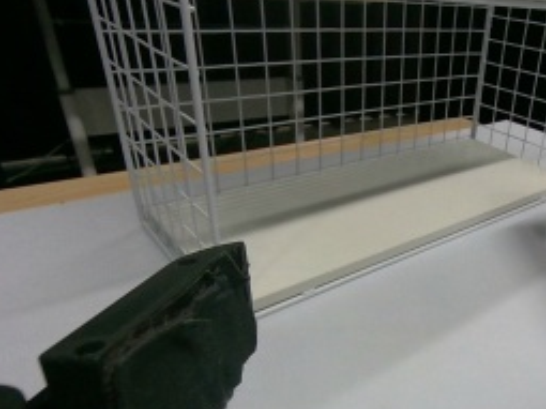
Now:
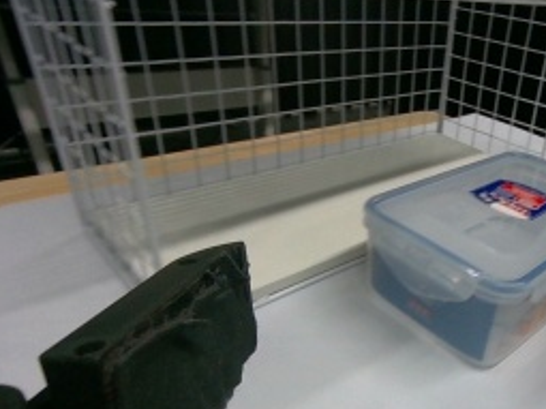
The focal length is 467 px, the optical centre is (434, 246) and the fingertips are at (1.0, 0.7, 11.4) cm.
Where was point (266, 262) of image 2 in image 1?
[309, 257]
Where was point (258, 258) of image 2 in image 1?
[301, 253]
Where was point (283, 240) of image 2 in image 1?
[326, 237]
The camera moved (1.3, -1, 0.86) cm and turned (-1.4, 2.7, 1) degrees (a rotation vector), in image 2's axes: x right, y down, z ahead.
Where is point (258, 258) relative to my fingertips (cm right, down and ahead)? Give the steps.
Same point in image 1: (301, 253)
Lens distortion: small, but the point shifts too little to triangulate reliably
Estimated depth ≈ 32.5 cm
Right of the camera ≈ -12.4 cm
Down from the camera ≈ 0.8 cm
From the fingertips = (right, down, depth) − fingertips = (-12.4, 0.8, 32.5) − (1.0, 0.7, 11.4) = (-13.4, 0.1, 21.1) cm
Is that point where the fingertips would close? no
